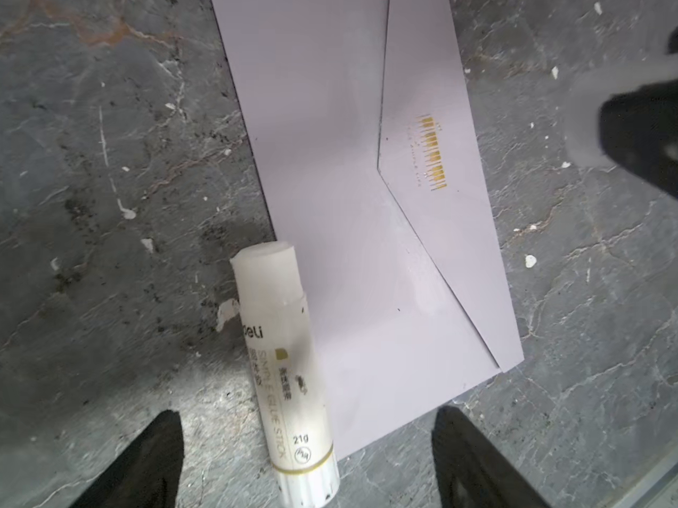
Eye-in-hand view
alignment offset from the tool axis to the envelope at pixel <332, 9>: Right: 1 cm, then up: 10 cm
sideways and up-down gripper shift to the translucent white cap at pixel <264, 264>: Left: 1 cm, then up: 2 cm
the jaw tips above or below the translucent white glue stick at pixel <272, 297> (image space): Below
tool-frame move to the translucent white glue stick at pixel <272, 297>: Left: 1 cm, then up: 1 cm, then forward: 4 cm
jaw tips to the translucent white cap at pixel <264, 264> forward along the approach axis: 4 cm
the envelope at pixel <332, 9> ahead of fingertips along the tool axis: 11 cm
